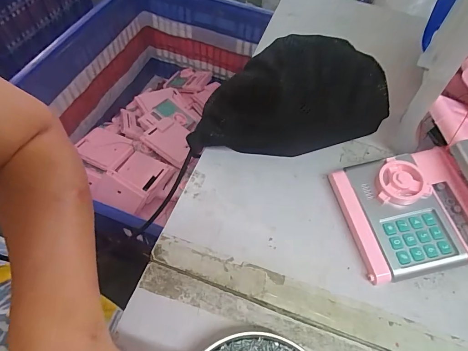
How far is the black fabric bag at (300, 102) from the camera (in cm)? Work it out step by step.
Edge pixels: (203, 107), (389, 107)
Real span ~ 22.0 cm
Apparent span = 389 - 203 = 186 px
Focal length ~ 320 px
Depth = focal length * real span / apparent span = 320 * 22.0 / 186 = 37.8 cm
